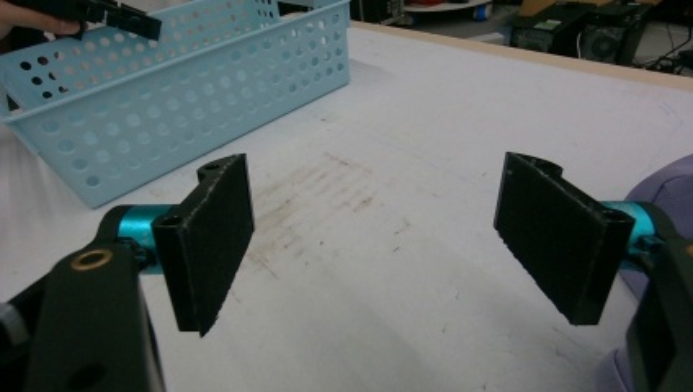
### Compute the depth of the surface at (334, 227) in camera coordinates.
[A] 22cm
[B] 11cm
A

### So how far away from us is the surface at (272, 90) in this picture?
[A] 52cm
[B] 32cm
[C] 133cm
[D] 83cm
B

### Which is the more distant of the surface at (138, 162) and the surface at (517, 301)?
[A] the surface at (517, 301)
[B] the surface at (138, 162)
B

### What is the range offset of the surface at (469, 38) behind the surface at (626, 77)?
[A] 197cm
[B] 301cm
A

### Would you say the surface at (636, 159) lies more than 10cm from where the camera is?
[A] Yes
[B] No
A

